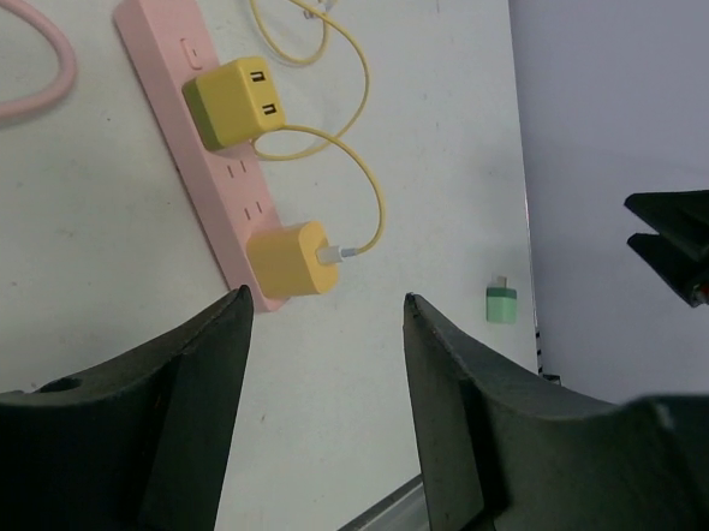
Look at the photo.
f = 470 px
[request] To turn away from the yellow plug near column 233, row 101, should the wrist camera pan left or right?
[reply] Right
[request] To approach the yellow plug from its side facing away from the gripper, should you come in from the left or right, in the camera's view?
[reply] Left
